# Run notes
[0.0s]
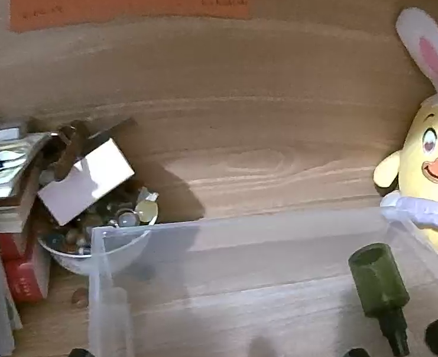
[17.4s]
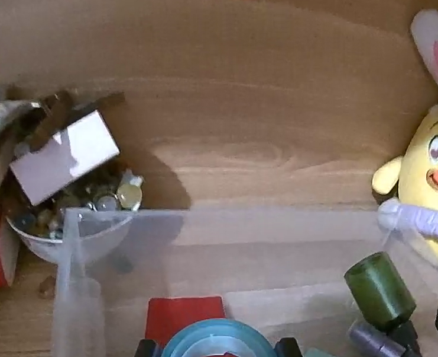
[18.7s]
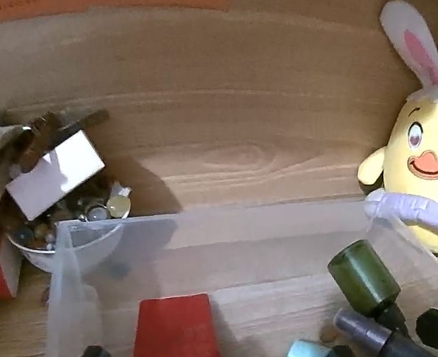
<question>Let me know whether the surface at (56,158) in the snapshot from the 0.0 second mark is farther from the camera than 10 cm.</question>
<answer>Yes</answer>
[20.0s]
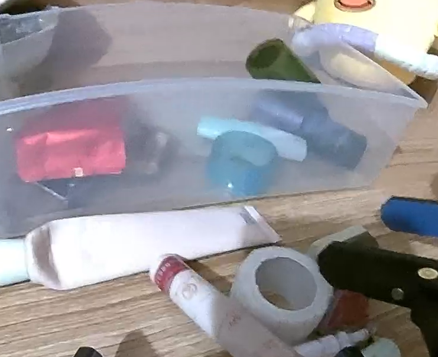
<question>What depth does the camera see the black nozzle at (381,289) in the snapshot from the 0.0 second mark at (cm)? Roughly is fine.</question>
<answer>Estimated at 27 cm.</answer>
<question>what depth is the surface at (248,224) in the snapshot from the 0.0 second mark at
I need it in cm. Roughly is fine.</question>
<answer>Its depth is about 27 cm.</answer>
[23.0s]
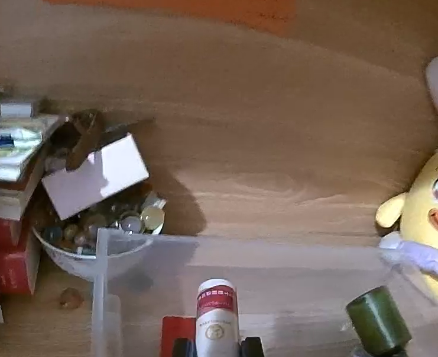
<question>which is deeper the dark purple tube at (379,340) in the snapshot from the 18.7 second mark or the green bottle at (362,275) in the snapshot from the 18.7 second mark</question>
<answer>The green bottle is further away.</answer>
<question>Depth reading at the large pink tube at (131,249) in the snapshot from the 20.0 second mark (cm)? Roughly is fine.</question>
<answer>Roughly 15 cm.</answer>
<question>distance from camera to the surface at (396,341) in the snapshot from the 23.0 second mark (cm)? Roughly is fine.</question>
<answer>Its depth is about 25 cm.</answer>
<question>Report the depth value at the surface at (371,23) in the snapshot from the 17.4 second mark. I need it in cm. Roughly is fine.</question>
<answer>The surface at (371,23) in the snapshot from the 17.4 second mark sits about 32 cm away.</answer>
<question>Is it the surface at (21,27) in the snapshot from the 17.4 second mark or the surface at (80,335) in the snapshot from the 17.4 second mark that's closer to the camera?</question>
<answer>The closer one is the surface at (80,335) in the snapshot from the 17.4 second mark.</answer>
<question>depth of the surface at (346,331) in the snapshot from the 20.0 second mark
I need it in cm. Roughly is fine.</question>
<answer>It's about 14 cm away.</answer>
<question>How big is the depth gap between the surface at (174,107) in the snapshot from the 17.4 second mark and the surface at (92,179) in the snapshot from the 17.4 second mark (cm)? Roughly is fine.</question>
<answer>Around 5 cm deeper.</answer>
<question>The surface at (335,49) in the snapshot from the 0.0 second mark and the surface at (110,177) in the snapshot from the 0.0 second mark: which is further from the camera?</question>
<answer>It's the surface at (335,49) in the snapshot from the 0.0 second mark.</answer>
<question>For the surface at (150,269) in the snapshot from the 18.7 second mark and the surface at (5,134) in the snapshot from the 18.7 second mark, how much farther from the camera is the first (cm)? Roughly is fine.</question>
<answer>4 cm farther.</answer>
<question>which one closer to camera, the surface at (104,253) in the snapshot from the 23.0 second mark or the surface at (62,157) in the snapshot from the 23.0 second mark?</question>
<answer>The surface at (104,253) in the snapshot from the 23.0 second mark, by the look of it.</answer>
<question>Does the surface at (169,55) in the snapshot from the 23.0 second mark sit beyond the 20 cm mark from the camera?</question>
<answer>Yes</answer>
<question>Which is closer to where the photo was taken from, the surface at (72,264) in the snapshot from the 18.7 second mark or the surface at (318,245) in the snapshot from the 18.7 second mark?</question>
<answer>The surface at (72,264) in the snapshot from the 18.7 second mark sits closer.</answer>
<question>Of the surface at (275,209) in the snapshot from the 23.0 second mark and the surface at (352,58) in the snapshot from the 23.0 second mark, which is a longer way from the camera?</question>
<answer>The more distant is the surface at (275,209) in the snapshot from the 23.0 second mark.</answer>
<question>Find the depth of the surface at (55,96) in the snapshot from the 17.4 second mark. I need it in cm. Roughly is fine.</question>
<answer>Close to 24 cm.</answer>
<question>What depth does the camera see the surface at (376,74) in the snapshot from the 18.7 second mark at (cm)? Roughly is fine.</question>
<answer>That's 39 cm.</answer>
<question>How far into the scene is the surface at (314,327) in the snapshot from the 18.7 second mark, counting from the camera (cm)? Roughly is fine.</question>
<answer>It's roughly 26 cm from the lens.</answer>
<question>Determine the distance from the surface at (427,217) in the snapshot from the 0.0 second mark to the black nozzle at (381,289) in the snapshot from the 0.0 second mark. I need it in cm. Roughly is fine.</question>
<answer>I'd say 11 cm.</answer>
